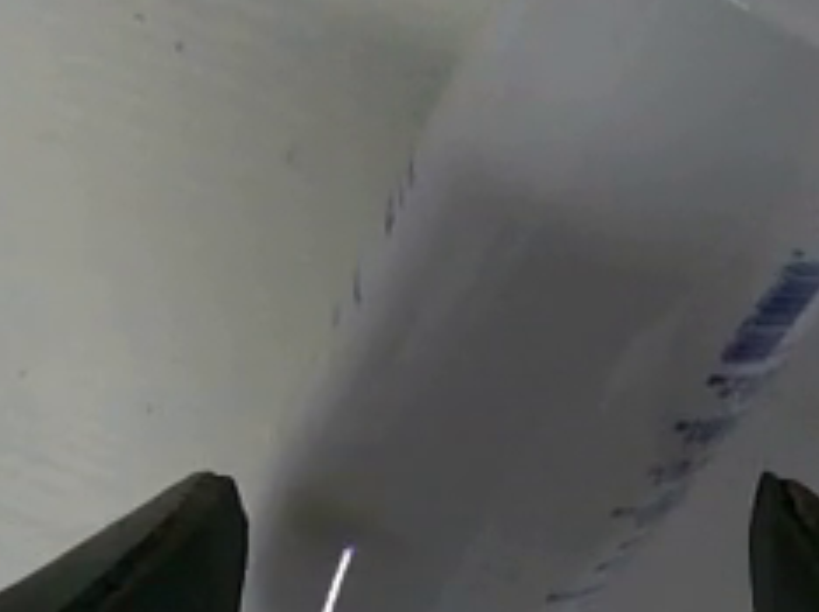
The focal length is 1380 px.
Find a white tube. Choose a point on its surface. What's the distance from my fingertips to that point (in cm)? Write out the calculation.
Where the fingertips would meet: pixel (495, 505), depth ≈ 14.9 cm
White tube: pixel (729, 68), depth ≈ 10.6 cm
Forward = object depth - fingertip depth = 10.6 - 14.9 = -4.3 cm
Right of the fingertips ≈ 2.0 cm
Down from the fingertips ≈ -3.9 cm
Total distance = √(forward² + right² + down²) = √((-4.3)² + 2.0² + (-3.9)²) = 6.1 cm
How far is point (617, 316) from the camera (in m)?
0.121
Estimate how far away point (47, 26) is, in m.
0.163
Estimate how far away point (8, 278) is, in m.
0.187
